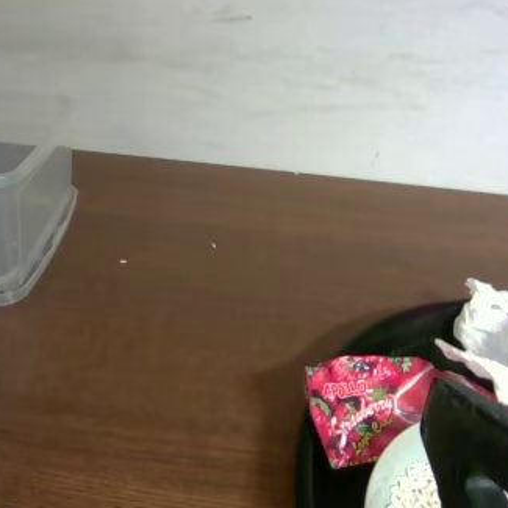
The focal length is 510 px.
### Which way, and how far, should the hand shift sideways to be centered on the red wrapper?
Right by 11.2 cm

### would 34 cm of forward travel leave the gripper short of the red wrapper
No

